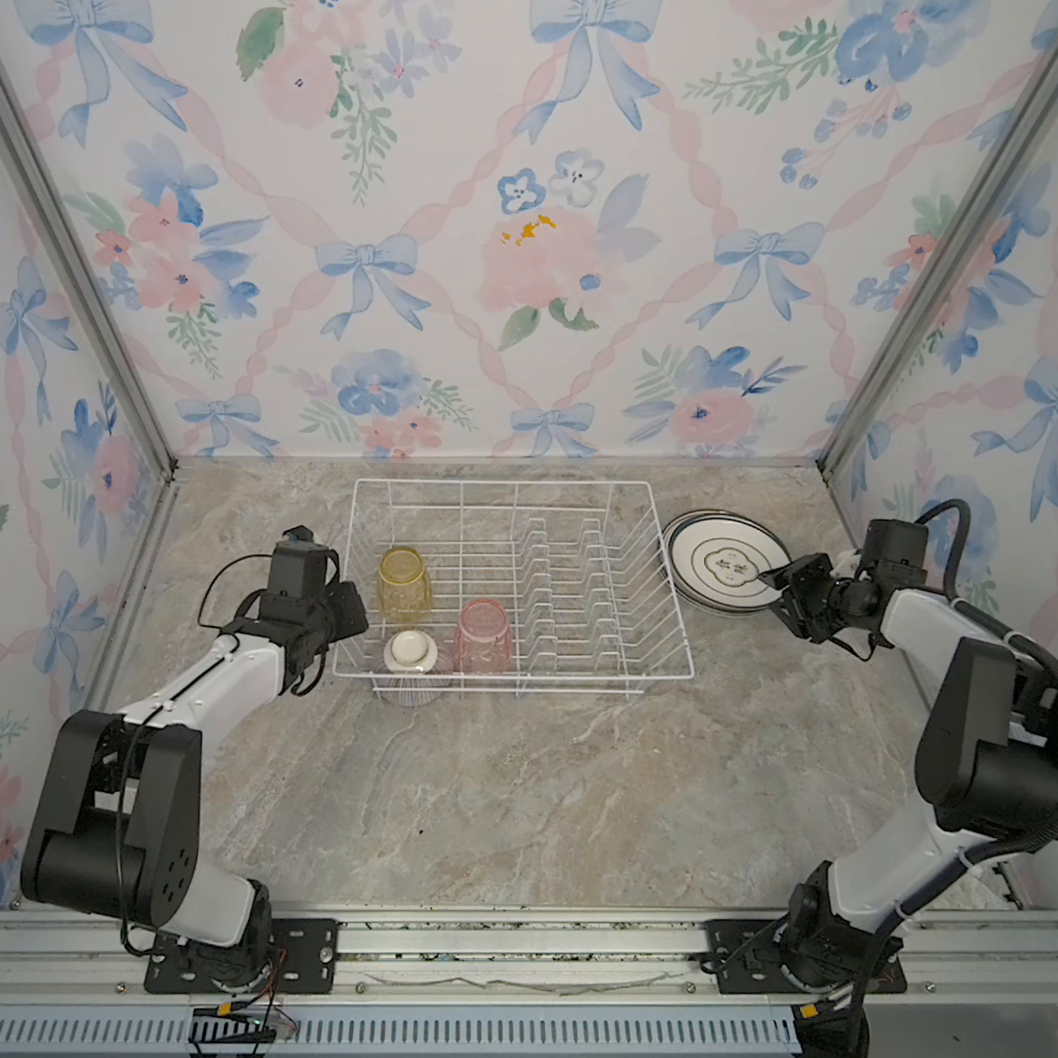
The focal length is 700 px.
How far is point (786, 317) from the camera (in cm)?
104.9
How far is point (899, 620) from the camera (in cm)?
67.9
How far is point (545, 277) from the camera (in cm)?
100.0
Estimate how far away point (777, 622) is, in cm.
101.6
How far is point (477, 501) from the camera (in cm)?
117.8
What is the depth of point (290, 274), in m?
1.00
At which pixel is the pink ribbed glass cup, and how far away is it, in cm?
(484, 639), 87.6 cm
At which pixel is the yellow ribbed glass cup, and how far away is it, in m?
(405, 592), 0.946 m
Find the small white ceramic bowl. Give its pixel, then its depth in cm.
(406, 650), 90.9 cm
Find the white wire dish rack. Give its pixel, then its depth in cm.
(489, 588), 106.3 cm
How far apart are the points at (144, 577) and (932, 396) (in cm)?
121.9
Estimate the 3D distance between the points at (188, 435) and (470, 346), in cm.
52.2
